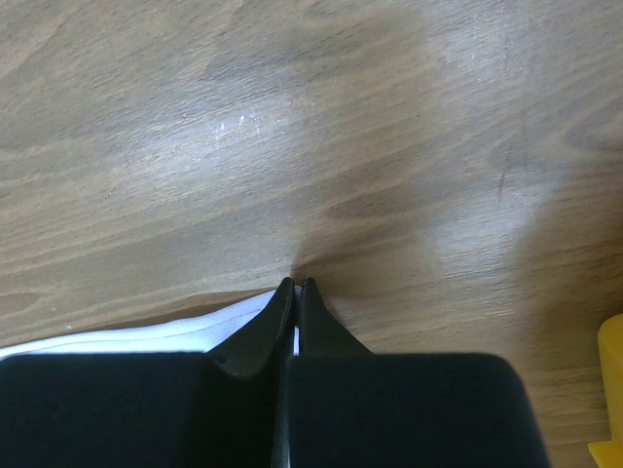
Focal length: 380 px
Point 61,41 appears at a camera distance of 5.2 inches.
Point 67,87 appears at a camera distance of 5.5 inches.
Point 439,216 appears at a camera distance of 5.2 inches.
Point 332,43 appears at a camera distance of 4.7 inches.
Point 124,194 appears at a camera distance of 6.0 inches.
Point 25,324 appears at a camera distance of 7.4 inches.
